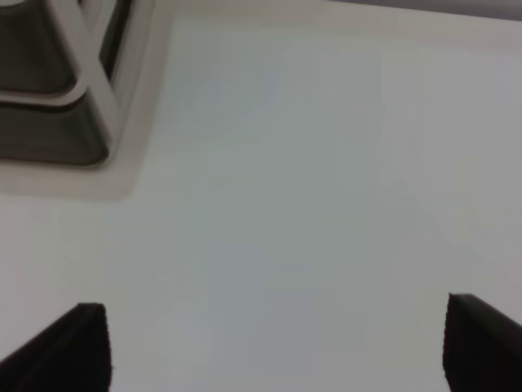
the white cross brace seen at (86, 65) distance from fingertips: 27.4 cm.
